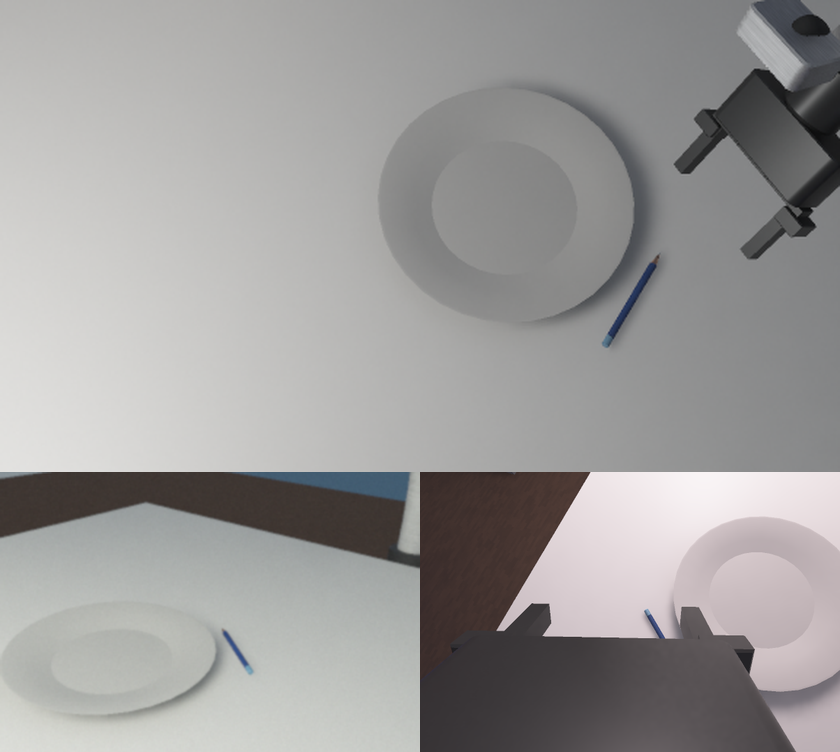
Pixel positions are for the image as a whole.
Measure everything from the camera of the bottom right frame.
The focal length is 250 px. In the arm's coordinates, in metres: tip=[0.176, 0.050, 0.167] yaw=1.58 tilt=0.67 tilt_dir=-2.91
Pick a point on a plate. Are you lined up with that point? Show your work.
Plate: pixel (775, 597)
Where the gripper would land if lowered straight down: (655, 644)
Offset right in the picture ≈ 0.179 m
Offset up in the picture ≈ 0.069 m
Picture right, in the arm's axes = (cos(yaw), sin(yaw)) = (cos(1.58), sin(1.58)) = (-0.009, 1.000)
Picture up, in the arm's axes = (-sin(yaw), cos(yaw)) = (-1.000, -0.009)
Move = offset right · picture right + offset up · picture up = 0.179 · (-0.009, 1.000) + 0.069 · (-1.000, -0.009) = (-0.071, 0.178) m
Goal = tip + move = (0.176, 0.050) + (-0.071, 0.178) = (0.105, 0.228) m
Distance to move = √((-0.071)² + 0.178²) = 0.192 m
Lined up (within 0.02 m)? 0.192 ≥ 0.02, so no
